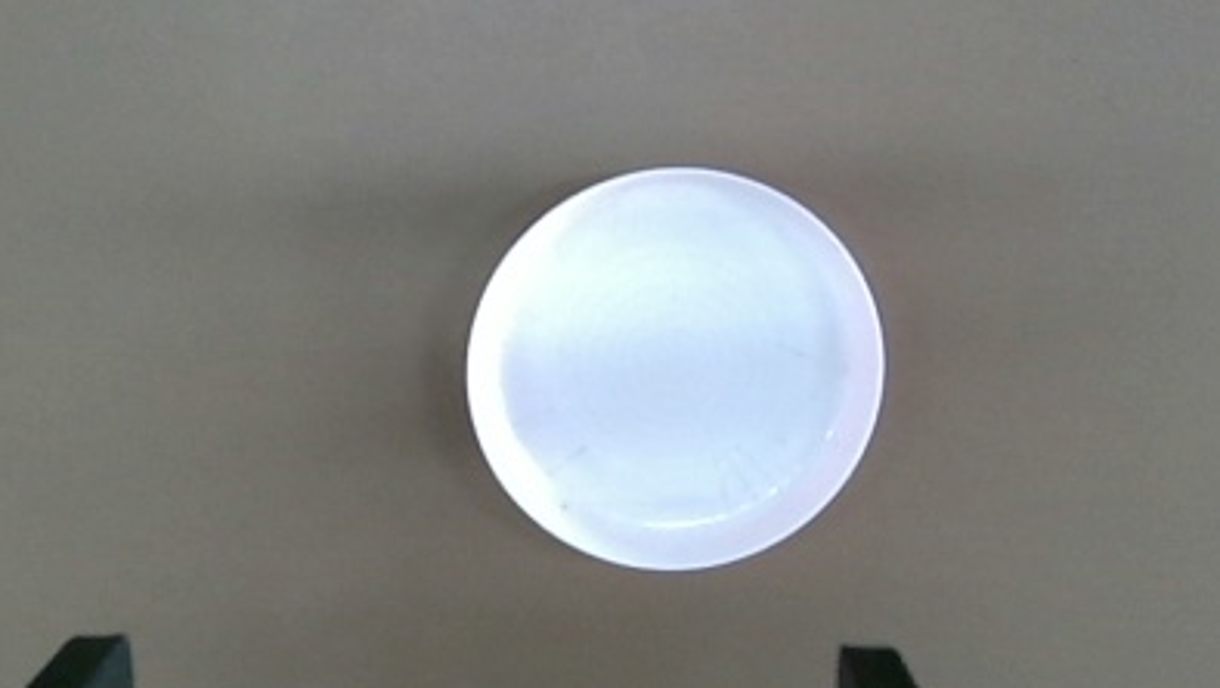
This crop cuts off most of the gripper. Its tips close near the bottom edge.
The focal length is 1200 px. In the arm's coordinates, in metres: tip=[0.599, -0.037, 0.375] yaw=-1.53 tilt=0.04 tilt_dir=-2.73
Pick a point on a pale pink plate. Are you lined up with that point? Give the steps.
Pale pink plate: at (673, 370)
Going straight down, the gripper lands at: (529, 248)
Gap right in the picture ≈ 0.064 m
Gap up in the picture ≈ -0.060 m
Picture right, in the arm's axes = (cos(yaw), sin(yaw)) = (cos(-1.53), sin(-1.53)) = (0.041, -0.999)
Picture up, in the arm's axes = (-sin(yaw), cos(yaw)) = (0.999, 0.041)
Move = gap right * picture right + gap up * picture up = 0.064 * (0.041, -0.999) + (-0.060) * (0.999, 0.041) = (-0.057, -0.066) m
New position = tip + move = (0.599, -0.037) + (-0.057, -0.066) = (0.542, -0.103) m
Distance to move = sqrt((-0.057)^2 + (-0.066)^2) = 0.087 m
Lined up (within 0.02 m)? 0.087 >= 0.02, so no
